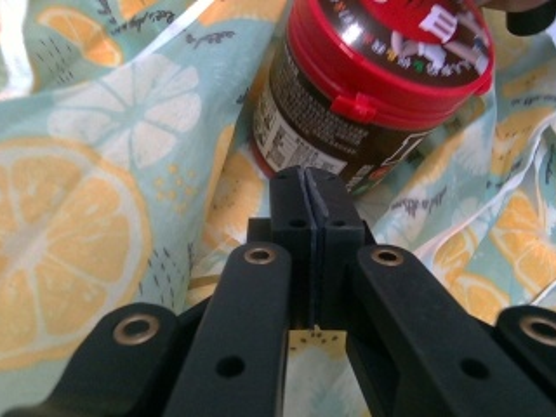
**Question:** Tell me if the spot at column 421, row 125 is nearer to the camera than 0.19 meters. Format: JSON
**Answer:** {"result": true}

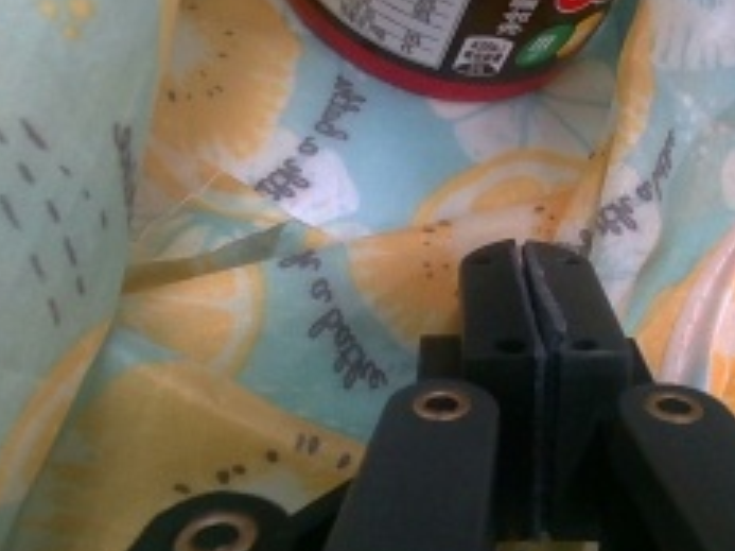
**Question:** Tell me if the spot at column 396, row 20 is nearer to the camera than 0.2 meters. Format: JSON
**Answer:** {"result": true}

